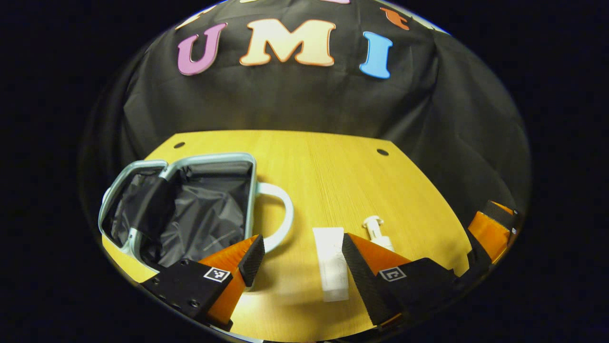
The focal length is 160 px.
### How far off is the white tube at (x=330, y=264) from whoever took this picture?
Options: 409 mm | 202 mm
202 mm

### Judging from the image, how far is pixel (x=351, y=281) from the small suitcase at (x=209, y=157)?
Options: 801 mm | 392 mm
392 mm

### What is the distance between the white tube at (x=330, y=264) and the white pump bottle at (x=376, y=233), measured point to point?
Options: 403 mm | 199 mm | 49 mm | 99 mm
99 mm

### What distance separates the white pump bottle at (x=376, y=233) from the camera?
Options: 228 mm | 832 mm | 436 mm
228 mm

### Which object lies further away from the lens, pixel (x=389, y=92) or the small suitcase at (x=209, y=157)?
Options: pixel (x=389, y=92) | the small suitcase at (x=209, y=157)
pixel (x=389, y=92)

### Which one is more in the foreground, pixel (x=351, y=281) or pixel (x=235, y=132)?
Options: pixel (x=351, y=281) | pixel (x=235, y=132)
pixel (x=351, y=281)

